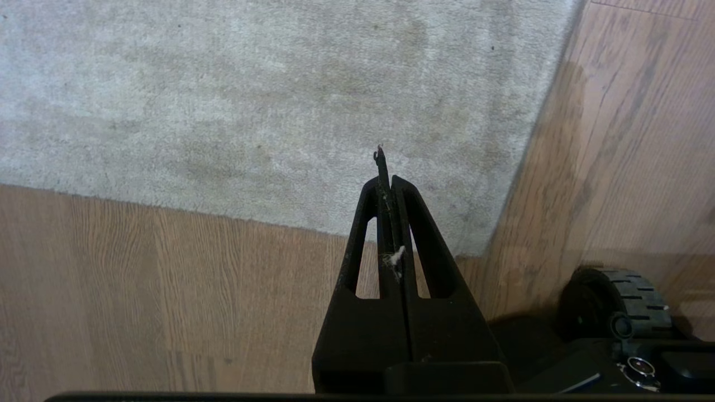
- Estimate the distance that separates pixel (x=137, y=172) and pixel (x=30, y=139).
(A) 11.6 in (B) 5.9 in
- (B)
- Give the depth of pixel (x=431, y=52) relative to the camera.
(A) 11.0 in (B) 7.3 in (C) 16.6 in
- (C)
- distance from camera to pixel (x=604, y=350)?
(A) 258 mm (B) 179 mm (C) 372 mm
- (C)
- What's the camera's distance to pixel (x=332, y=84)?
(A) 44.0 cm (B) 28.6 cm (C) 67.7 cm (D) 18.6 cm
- (A)
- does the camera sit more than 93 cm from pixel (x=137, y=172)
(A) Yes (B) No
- (B)
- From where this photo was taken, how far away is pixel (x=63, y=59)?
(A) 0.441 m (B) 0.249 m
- (A)
